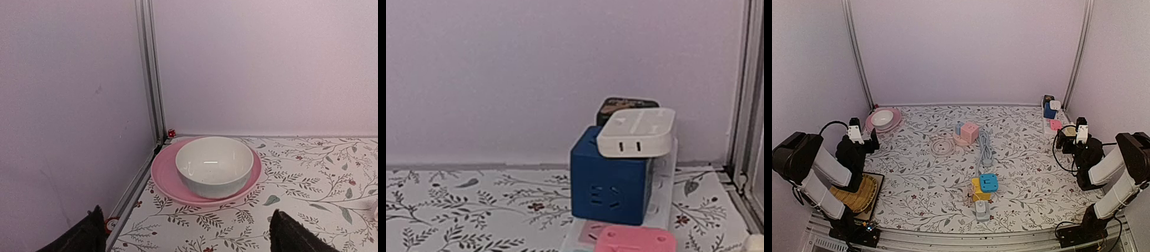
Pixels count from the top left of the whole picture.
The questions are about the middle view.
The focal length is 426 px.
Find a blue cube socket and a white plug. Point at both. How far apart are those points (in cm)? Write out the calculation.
Blue cube socket: at (610, 183), depth ≈ 32.4 cm
White plug: at (637, 132), depth ≈ 30.7 cm
Difference across the image ≈ 4.3 cm
Depth difference = 32.4 − 30.7 = 1.7 cm
Total distance = √(difference across the image² + depth difference²) = √(4.3² + 1.7²) = 4.6 cm
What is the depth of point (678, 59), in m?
0.47
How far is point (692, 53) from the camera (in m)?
0.47
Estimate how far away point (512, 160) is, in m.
0.51
